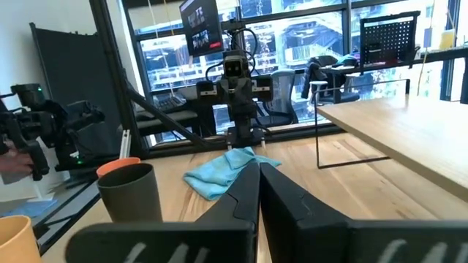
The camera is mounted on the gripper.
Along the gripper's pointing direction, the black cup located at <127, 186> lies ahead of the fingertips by 16.8 cm.
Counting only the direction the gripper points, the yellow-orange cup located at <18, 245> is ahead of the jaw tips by 8.9 cm.
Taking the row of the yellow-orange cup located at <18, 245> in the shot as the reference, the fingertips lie above it.
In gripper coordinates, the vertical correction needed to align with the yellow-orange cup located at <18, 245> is 13.7 cm down.
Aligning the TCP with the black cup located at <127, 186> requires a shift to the left.
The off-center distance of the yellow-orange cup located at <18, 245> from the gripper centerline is 23.6 cm left.
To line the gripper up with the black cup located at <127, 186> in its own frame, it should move 15.6 cm left and 11.9 cm down.
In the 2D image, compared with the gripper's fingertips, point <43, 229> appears lower.
